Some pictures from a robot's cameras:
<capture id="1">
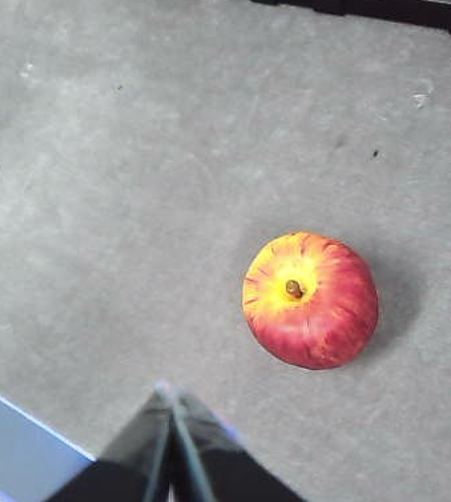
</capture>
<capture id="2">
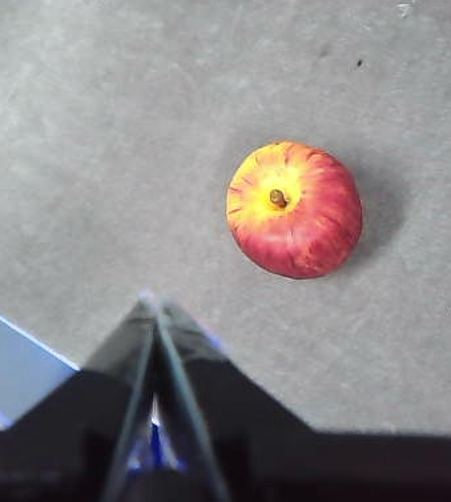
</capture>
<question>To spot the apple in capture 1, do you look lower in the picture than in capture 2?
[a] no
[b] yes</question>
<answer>b</answer>
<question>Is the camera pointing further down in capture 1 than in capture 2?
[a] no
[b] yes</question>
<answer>a</answer>
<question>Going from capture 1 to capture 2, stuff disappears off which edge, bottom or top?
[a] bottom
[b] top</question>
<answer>b</answer>
